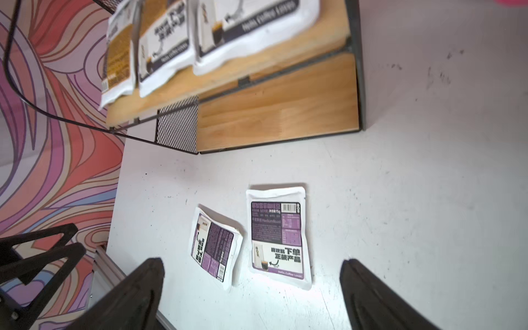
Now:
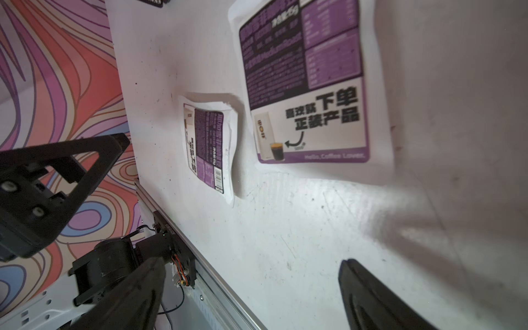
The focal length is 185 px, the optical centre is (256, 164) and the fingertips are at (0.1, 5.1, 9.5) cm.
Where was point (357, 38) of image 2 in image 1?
[300, 233]
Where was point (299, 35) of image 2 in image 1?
[279, 221]
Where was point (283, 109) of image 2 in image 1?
[270, 246]
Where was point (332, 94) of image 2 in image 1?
[291, 249]
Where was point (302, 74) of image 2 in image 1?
[280, 236]
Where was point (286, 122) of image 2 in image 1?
[270, 253]
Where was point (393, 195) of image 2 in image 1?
[312, 295]
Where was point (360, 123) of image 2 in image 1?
[301, 263]
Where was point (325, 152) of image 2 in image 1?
[287, 271]
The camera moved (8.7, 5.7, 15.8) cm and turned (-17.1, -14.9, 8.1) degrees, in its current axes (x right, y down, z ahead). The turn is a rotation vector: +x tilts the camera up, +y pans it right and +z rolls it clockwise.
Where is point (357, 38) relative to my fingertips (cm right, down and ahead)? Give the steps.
Same point in image 1: (300, 233)
Lens distortion: small, but non-square pixels can throw off triangulation
Depth by eye ≈ 9.0 cm
Right of the camera ≈ 4.9 cm
Down from the camera ≈ -5.7 cm
From the fingertips = (right, down, depth) − fingertips = (4.9, -5.7, 9.0) − (0.1, 5.1, 9.5) = (4.8, -10.8, -0.5) cm
Between the fingers? no
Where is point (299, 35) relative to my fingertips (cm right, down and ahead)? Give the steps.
Same point in image 1: (279, 221)
Lens distortion: small, but non-square pixels can throw off triangulation
Depth by eye ≈ 10.7 cm
Right of the camera ≈ 2.5 cm
Down from the camera ≈ -7.0 cm
From the fingertips = (right, down, depth) − fingertips = (2.5, -7.0, 10.7) − (0.1, 5.1, 9.5) = (2.4, -12.1, 1.2) cm
Between the fingers? no
